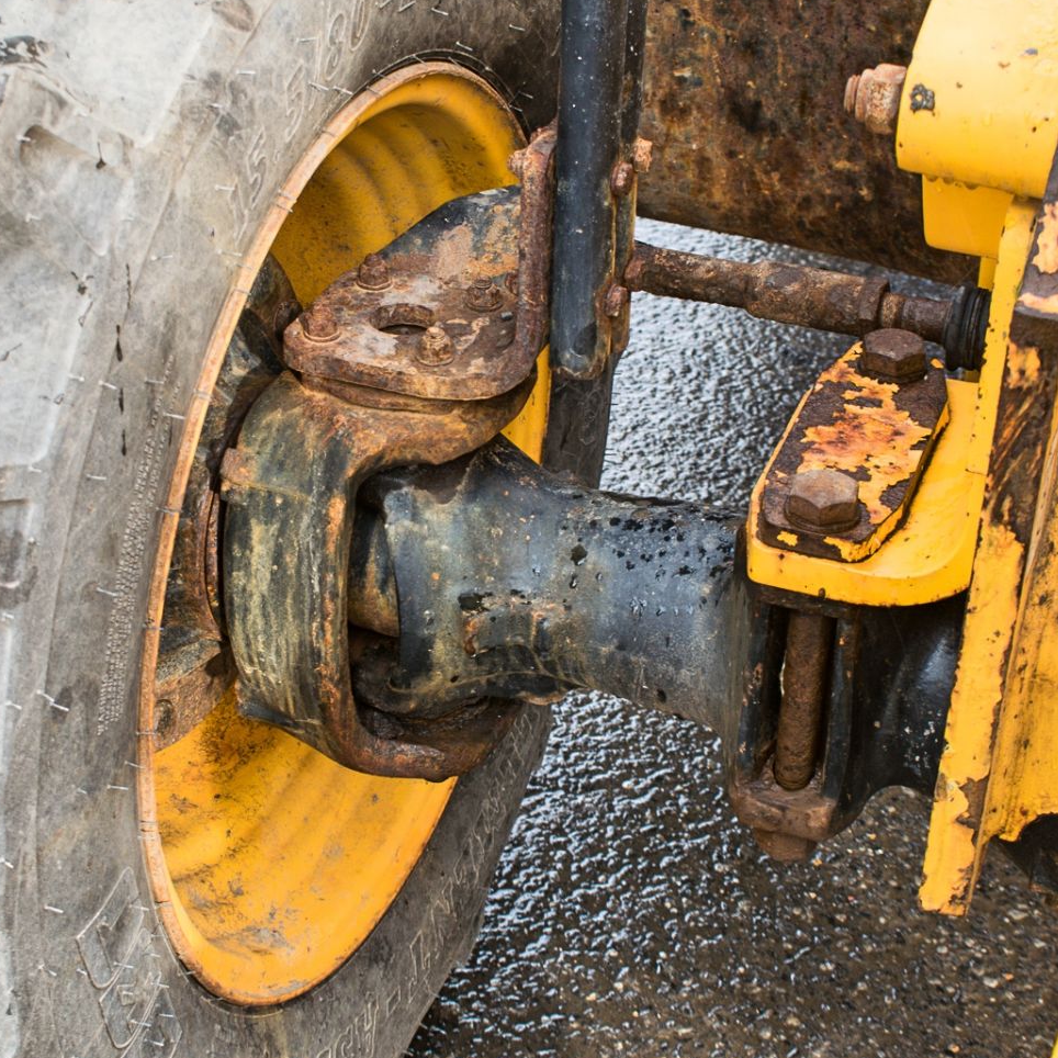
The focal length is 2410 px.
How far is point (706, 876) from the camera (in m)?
1.647
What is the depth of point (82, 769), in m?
1.027
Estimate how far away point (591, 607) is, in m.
1.224
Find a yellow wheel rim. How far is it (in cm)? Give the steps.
Position in the image: (238, 777)
Edges: (245, 998), (403, 69)
Apparent span = sqrt((403 - 245)^2 + (998 - 69)^2) = 942 px
Actual span: about 51.0 cm
Depth = focal length * actual span / apparent span = 2410 * 51.0 / 942 = 130.5 cm
